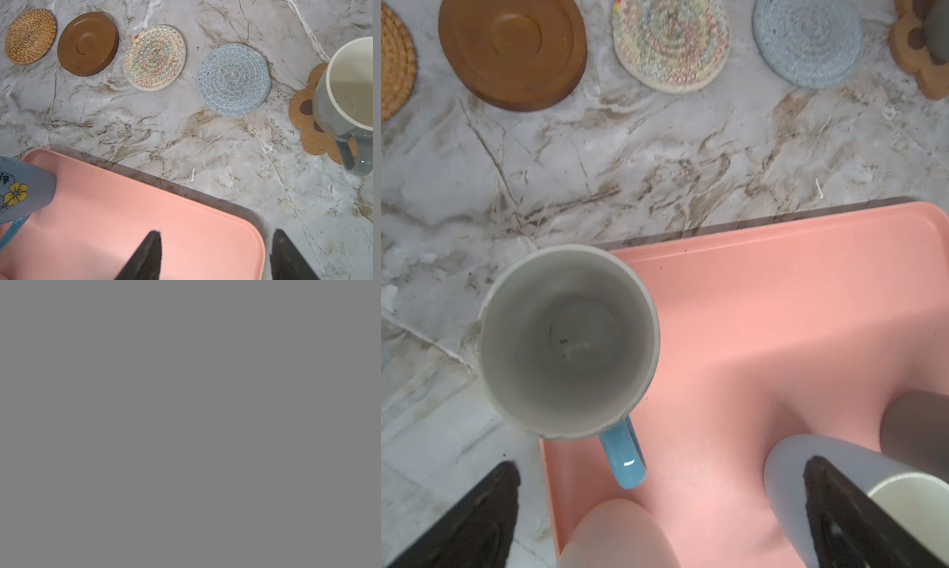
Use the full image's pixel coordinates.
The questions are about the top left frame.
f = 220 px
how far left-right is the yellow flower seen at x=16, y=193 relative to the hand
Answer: Left: 23.6 cm
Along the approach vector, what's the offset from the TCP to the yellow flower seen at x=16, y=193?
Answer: Approx. 13.9 cm
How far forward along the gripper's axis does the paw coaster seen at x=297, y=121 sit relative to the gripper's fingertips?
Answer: Approx. 20.0 cm
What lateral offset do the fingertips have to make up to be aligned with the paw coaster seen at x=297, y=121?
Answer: Right: 11.1 cm
